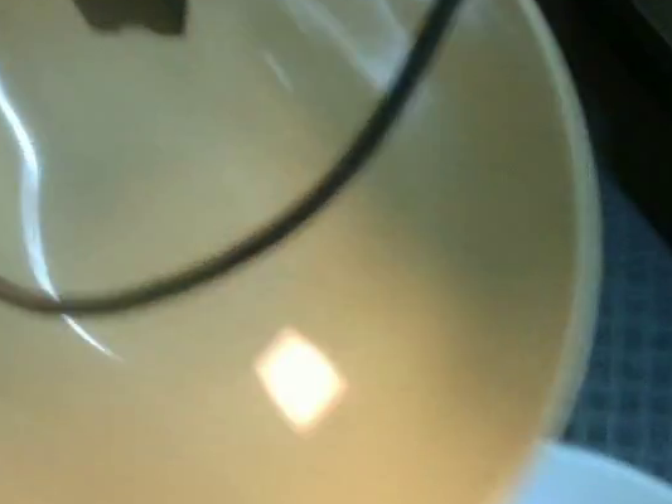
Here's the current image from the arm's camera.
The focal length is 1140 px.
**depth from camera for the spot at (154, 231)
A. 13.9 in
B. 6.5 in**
A

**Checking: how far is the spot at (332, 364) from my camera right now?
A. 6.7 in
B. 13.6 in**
B

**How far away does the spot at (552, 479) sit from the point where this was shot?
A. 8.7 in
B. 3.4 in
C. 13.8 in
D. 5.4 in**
C

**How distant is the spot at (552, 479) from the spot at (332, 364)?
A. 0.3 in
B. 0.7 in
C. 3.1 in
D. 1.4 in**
C

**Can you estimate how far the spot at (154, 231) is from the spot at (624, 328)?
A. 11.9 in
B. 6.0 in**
B

